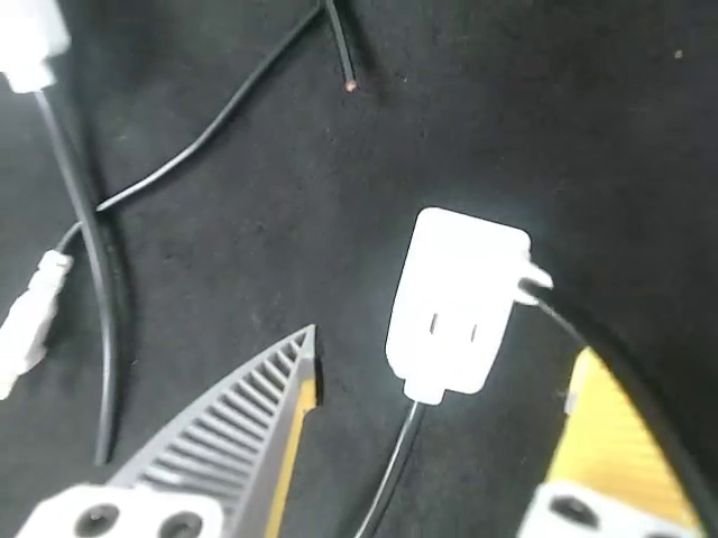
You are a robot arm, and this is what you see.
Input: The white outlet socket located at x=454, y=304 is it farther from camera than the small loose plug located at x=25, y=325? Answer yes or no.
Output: no
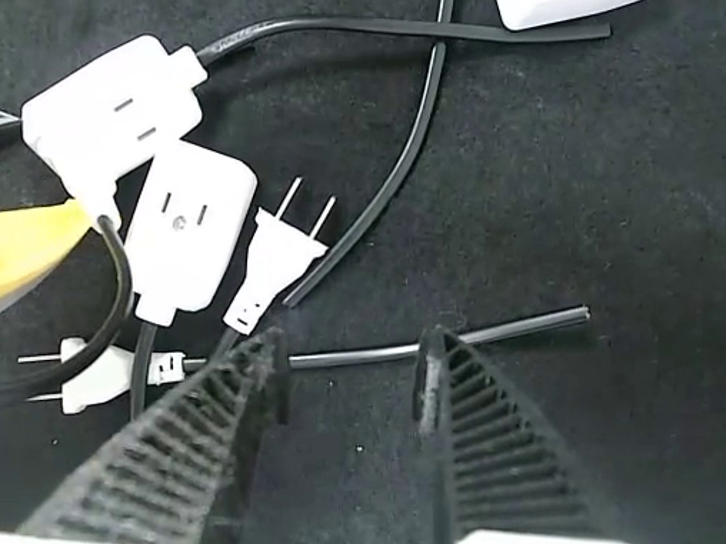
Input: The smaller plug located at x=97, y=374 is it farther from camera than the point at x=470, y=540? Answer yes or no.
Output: yes
